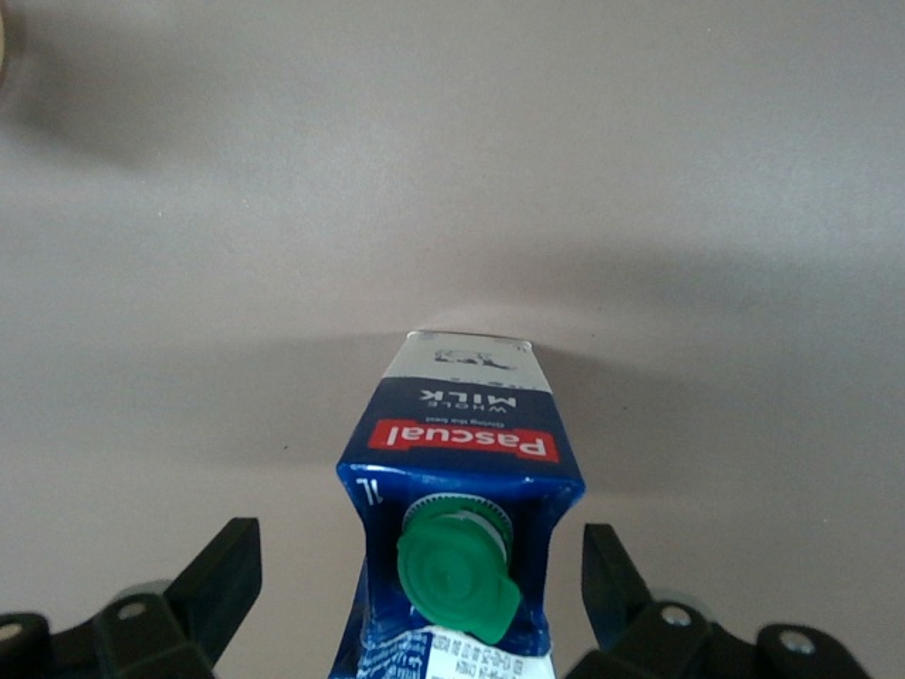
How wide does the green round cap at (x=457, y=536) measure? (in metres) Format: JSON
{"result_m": 0.027}
